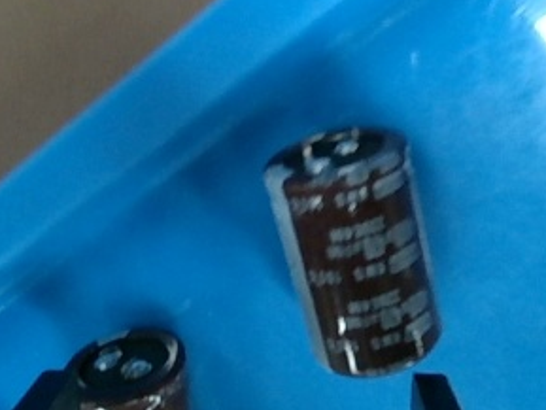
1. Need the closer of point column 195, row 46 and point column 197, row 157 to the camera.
Point column 195, row 46 is nearer.
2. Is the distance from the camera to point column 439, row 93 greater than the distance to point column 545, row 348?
no
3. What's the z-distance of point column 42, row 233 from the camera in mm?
Around 147 mm.
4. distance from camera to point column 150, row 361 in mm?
175 mm or so.
